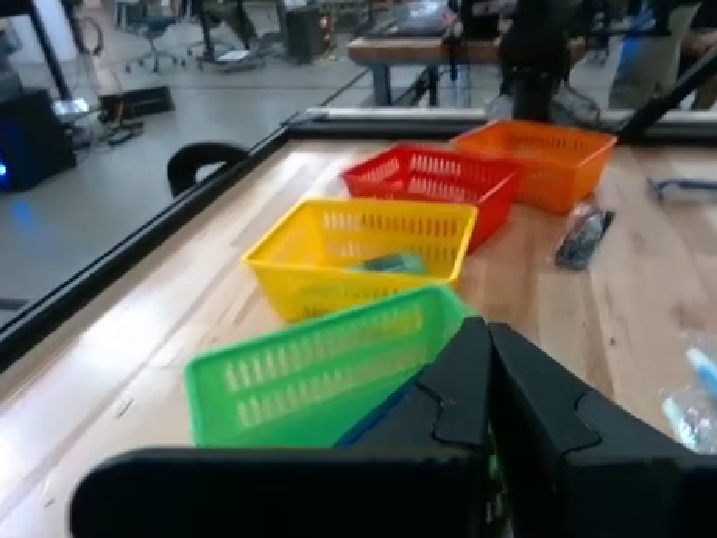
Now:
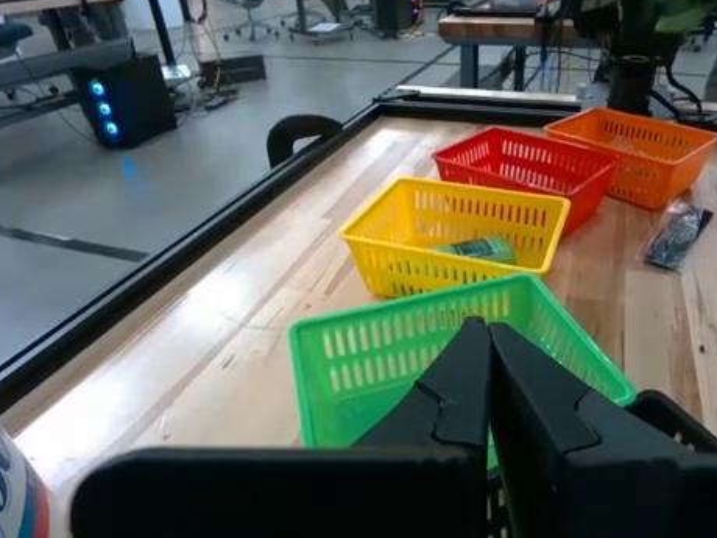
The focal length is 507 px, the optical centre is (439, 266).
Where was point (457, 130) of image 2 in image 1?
[368, 149]
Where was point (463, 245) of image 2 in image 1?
[375, 262]
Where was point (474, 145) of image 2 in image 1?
[384, 162]
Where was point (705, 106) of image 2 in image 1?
[603, 114]
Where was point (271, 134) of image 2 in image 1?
[171, 164]
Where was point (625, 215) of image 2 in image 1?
[535, 221]
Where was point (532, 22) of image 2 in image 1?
[439, 43]
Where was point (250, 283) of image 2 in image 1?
[150, 321]
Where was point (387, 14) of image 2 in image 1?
[299, 41]
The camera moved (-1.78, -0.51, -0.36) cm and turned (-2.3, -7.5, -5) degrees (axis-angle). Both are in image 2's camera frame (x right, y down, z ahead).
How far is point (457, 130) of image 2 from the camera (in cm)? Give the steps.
Same point in image 1: (368, 149)
Lens distortion: small
With the camera's turn undone = (368, 149) rotated by (2.3, 7.5, 5) degrees = (446, 126)
Parallax in x = 446 - 457 = -11 px
Pixels from centre = 446 - 439 = 7 px
Depth = (focal length * move right - pixels from centre * move ahead) / parallax = (507 * (-1.78) - 7 * (-0.36)) / (-11) = (-902.46 - (-2.52)) / (-11) = -899.94 / (-11) = 81.8 cm
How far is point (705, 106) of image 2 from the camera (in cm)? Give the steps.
Same point in image 1: (603, 114)
Lens distortion: small
With the camera's turn undone = (603, 114) rotated by (2.3, 7.5, 5) degrees = (697, 101)
Parallax in x = 697 - 705 = -8 px, too small to triangulate
Depth by eye ~ 81.3 cm
